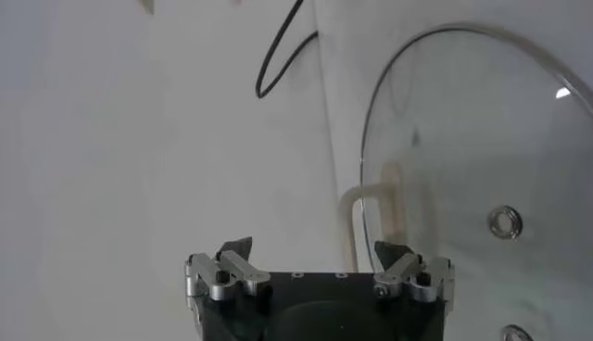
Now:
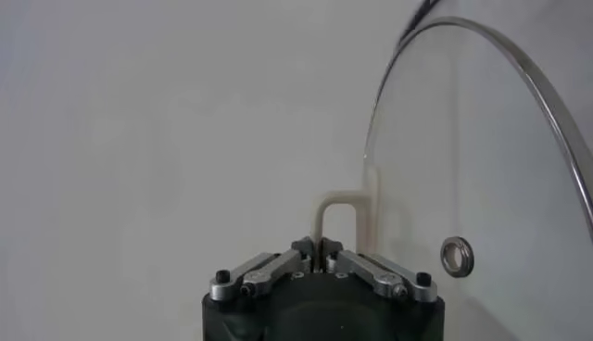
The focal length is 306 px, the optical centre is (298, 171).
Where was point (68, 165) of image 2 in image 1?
out of view
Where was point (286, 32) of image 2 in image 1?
[152, 84]
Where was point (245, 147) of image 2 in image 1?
[116, 200]
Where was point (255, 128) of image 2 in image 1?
[126, 179]
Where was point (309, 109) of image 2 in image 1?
[180, 157]
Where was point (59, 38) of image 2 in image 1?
out of view
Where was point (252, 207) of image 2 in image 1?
[129, 260]
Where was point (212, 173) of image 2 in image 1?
[82, 230]
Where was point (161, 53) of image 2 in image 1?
[15, 108]
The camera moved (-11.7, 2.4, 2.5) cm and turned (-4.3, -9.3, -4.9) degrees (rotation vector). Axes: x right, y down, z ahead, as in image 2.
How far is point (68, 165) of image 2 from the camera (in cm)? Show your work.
In image 1: out of view, so can't triangulate
Depth by eye ~ 49.9 cm
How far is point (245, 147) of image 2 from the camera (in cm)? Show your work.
In image 1: (116, 200)
Lens distortion: small
Corrected for the turn = (116, 200) rotated by (4.3, 9.3, 4.9) degrees = (177, 163)
Disparity in x = 177 - 245 = -68 px
Pixels from centre = 177 - 298 = -121 px
Depth = (focal length * move right - pixels from centre * move ahead) / disparity = (306 * (-11.7) - (-121) * 2.5) / (-68) = (-3580.2 - (-302.5)) / (-68) = -3277.7 / (-68) = 48.2 cm
